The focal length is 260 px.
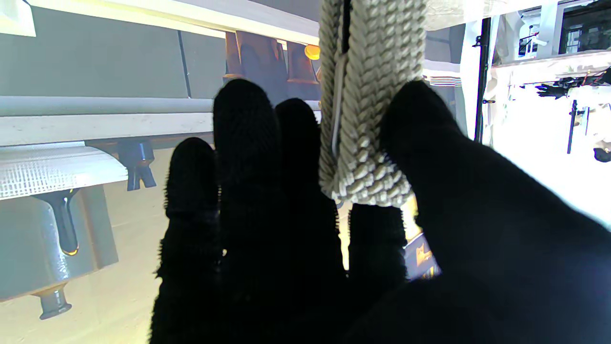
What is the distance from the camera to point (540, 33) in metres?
2.373

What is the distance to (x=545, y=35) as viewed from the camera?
234.9cm

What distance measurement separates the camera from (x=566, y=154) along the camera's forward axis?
2.917 metres

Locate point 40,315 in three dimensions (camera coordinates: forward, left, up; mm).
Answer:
(243, 252, -136)

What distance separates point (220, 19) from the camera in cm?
36.8

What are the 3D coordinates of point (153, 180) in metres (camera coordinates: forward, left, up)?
(0.308, 0.180, -0.010)

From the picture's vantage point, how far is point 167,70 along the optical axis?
1.054 feet

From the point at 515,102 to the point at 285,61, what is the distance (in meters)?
3.575

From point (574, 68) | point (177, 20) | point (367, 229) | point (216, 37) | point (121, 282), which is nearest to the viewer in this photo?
point (367, 229)

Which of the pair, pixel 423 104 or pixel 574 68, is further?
pixel 574 68

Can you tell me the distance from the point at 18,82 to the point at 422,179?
1.147 ft

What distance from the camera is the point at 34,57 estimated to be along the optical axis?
0.795ft

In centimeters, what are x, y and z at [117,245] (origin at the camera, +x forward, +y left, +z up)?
(28.4, 20.6, -8.0)

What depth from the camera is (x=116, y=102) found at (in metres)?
0.285

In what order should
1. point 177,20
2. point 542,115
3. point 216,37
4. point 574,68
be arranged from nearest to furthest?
1. point 177,20
2. point 216,37
3. point 574,68
4. point 542,115

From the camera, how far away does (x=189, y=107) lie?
337mm

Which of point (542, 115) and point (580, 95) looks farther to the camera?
point (542, 115)

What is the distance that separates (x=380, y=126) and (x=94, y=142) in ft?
1.006

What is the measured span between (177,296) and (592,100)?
3380mm

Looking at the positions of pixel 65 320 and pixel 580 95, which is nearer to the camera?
pixel 65 320

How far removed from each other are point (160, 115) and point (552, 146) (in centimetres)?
403.5

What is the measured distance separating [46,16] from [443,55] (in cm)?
104.7

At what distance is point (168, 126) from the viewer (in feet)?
1.049
